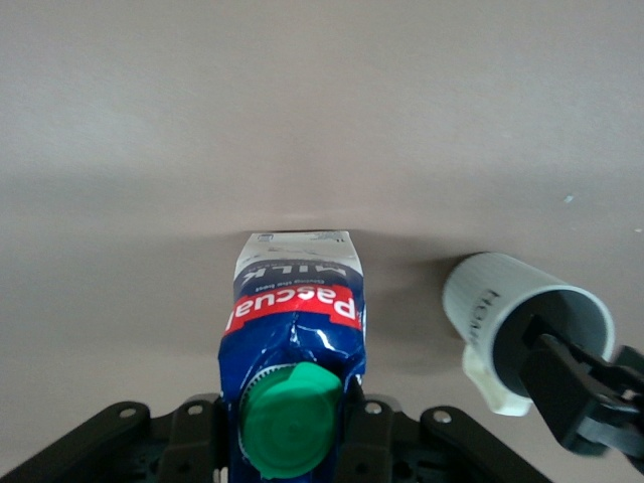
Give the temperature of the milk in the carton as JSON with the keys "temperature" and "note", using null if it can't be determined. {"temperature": null, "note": "The photo can't show how warm or cold the milk is."}
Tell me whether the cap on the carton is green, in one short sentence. Yes, the carton's cap is green.
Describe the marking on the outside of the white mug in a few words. Dark printed lettering
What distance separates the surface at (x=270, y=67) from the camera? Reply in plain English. I'd say 293 millimeters.
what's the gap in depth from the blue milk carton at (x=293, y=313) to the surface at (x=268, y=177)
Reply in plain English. 178 millimeters behind.
